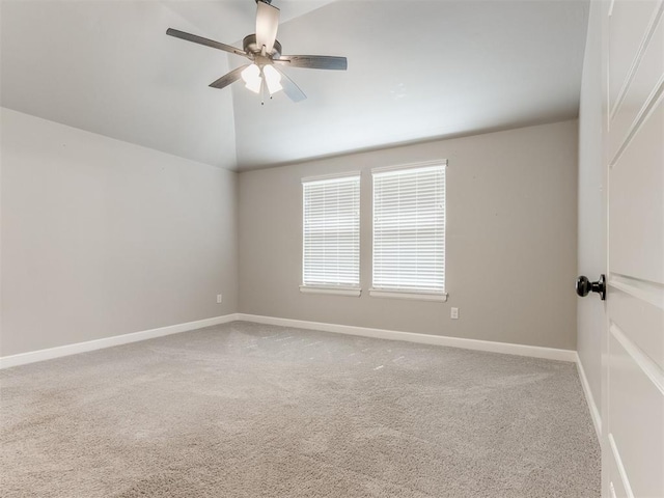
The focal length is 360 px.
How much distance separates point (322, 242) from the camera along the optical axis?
5.14 meters

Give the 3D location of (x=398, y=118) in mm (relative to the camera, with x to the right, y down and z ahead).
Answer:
(725, -1412, 3947)

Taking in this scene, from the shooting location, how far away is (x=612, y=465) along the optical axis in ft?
2.87

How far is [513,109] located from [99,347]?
504 centimetres

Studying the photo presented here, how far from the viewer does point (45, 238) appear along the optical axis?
366cm

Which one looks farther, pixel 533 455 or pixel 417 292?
pixel 417 292

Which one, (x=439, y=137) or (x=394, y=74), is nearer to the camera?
(x=394, y=74)

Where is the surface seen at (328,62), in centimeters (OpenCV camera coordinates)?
(-2, -127, 249)

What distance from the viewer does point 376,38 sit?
9.84 ft

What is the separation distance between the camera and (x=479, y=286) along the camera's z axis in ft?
13.3

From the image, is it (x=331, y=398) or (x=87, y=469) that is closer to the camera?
(x=87, y=469)

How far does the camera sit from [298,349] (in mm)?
4070

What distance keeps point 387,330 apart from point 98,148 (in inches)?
157

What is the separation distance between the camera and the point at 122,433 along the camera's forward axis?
2131mm

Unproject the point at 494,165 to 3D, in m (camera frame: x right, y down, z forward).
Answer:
(1.78, -0.91, 3.99)

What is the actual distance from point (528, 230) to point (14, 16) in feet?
15.7

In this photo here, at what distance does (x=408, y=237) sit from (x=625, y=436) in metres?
3.79

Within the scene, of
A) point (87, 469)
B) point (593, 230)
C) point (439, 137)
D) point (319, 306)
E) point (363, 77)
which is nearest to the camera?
point (87, 469)

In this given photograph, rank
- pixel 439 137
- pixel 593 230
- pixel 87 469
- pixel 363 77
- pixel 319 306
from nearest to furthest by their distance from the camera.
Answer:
pixel 87 469 < pixel 593 230 < pixel 363 77 < pixel 439 137 < pixel 319 306

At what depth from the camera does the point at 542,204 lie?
12.3 feet

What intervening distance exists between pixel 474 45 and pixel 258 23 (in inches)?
68.6

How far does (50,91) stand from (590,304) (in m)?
4.81

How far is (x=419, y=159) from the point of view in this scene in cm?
440
